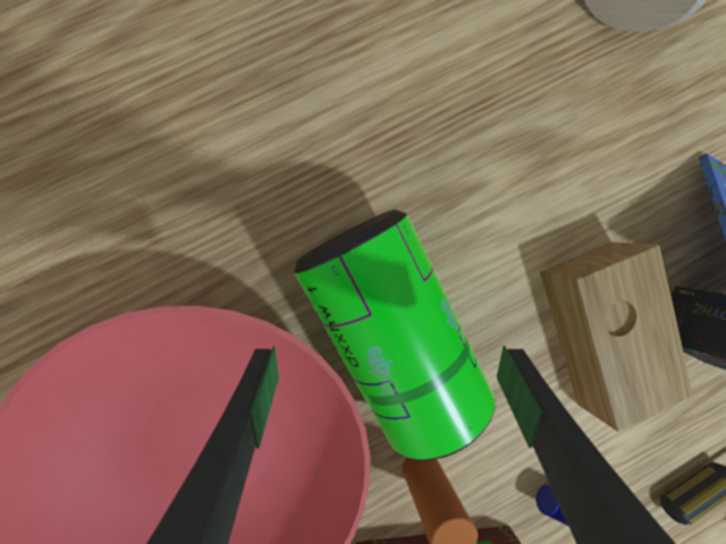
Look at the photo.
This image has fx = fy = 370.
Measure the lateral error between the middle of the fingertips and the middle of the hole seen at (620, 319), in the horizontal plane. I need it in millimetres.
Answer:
157
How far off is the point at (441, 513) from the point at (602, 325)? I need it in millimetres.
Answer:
143
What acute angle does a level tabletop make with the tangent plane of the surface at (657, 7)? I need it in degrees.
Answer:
90
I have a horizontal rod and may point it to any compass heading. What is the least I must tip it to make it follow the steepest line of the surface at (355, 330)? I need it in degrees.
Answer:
35
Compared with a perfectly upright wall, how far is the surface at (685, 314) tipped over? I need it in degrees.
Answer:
0
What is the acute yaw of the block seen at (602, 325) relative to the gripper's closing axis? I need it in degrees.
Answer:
69
